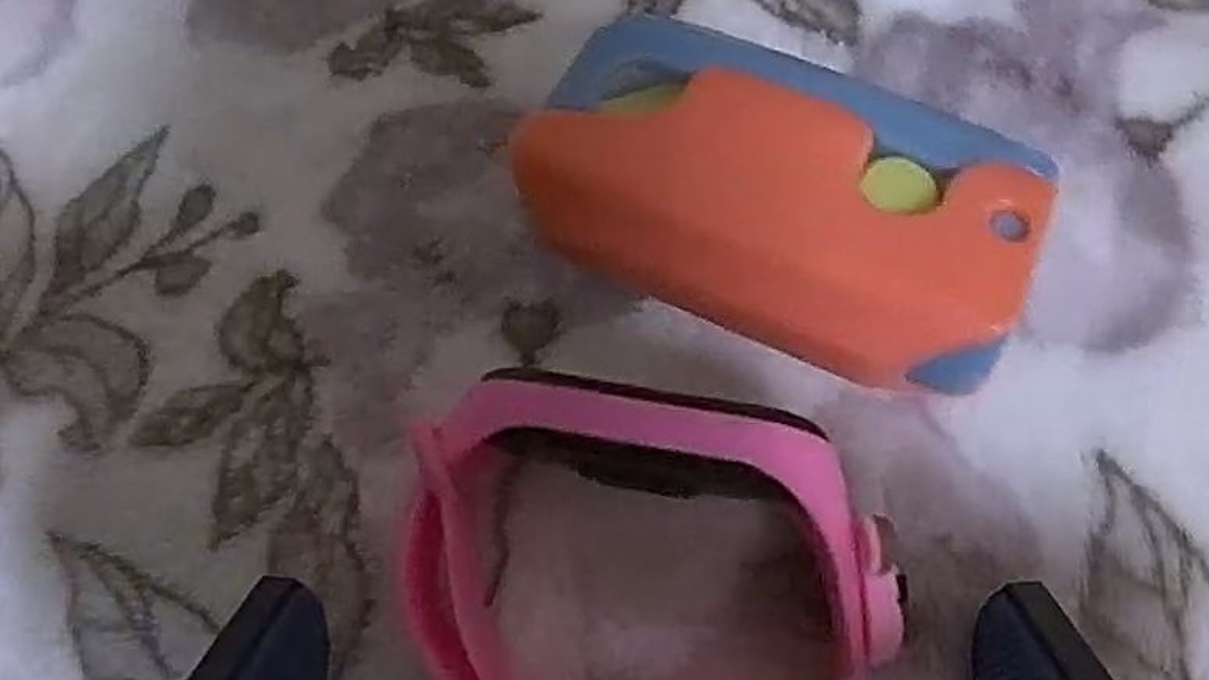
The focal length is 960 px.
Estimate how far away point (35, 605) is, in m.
0.127
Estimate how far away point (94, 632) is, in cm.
12.5
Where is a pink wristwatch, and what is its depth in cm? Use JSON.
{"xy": [645, 440], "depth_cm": 11.1}
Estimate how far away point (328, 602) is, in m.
0.125
